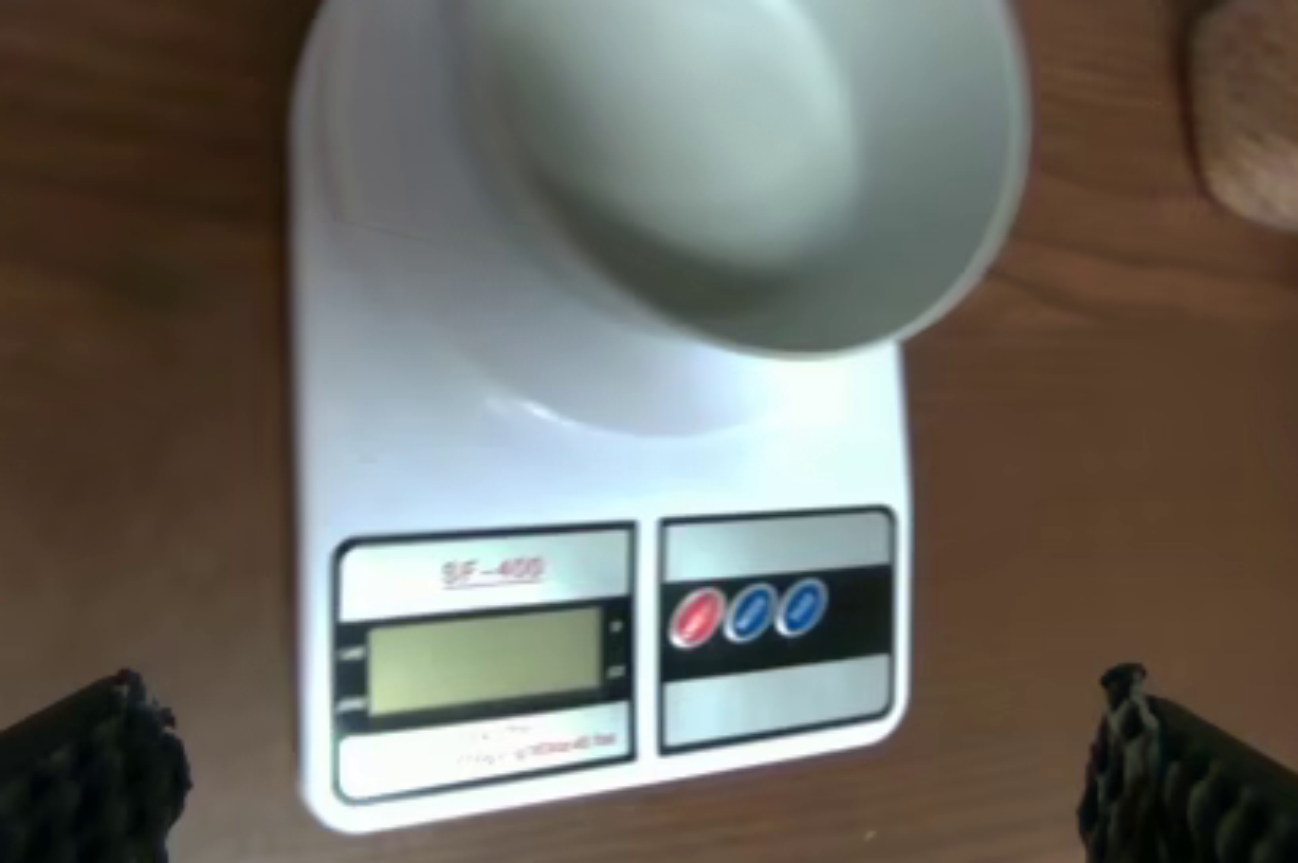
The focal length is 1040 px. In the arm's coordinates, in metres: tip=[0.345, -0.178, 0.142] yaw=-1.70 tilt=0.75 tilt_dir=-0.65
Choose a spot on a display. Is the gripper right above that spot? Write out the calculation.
Display: at (525, 655)
Spot straight below the gripper: (365, 652)
Error right in the picture: about 0.034 m
Error up in the picture: about -0.002 m
Picture right, in the arm's axes = (cos(yaw), sin(yaw)) = (cos(-1.70), sin(-1.70)) = (-0.129, -0.992)
Picture up, in the arm's axes = (-sin(yaw), cos(yaw)) = (0.992, -0.129)
Move = error right * picture right + error up * picture up = 0.034 * (-0.129, -0.992) + (-0.002) * (0.992, -0.129) = (-0.006, -0.033) m
New position = tip + move = (0.345, -0.178) + (-0.006, -0.033) = (0.339, -0.211) m
Length of the move = sqrt((-0.006)^2 + (-0.033)^2) = 0.034 m
Lined up (within 0.02 m)? 0.034 >= 0.02, so no
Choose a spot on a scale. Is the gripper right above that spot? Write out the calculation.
Scale: at (604, 496)
Spot straight below the gripper: (365, 652)
Error right in the picture: about 0.050 m
Error up in the picture: about 0.034 m
Picture right, in the arm's axes = (cos(yaw), sin(yaw)) = (cos(-1.70), sin(-1.70)) = (-0.129, -0.992)
Picture up, in the arm's axes = (-sin(yaw), cos(yaw)) = (0.992, -0.129)
Move = error right * picture right + error up * picture up = 0.050 * (-0.129, -0.992) + 0.034 * (0.992, -0.129) = (0.027, -0.054) m
New position = tip + move = (0.345, -0.178) + (0.027, -0.054) = (0.372, -0.232) m
Length of the move = sqrt(0.027^2 + (-0.054)^2) = 0.060 m
Lined up (within 0.02 m)? 0.060 >= 0.02, so no
